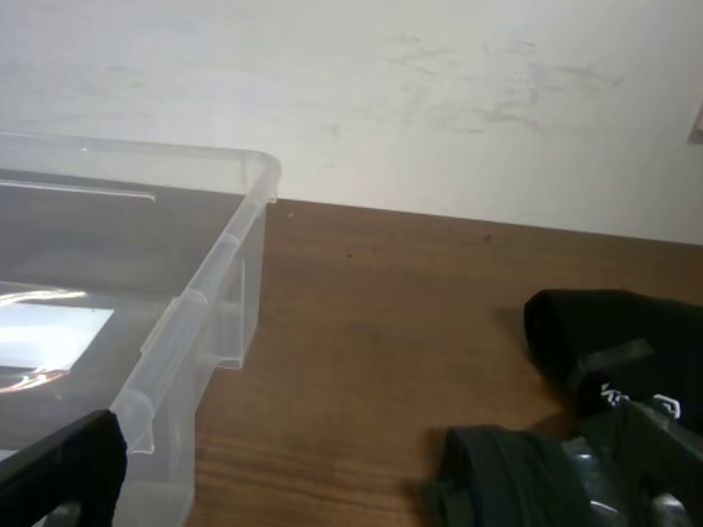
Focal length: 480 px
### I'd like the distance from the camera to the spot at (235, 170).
34.0 centimeters

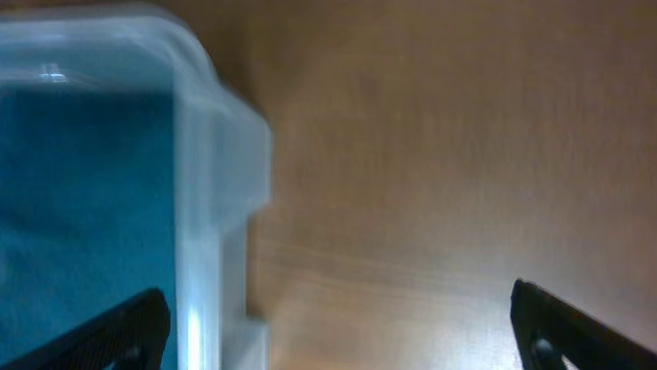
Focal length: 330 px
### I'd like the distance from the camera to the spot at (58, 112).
27.7 centimeters

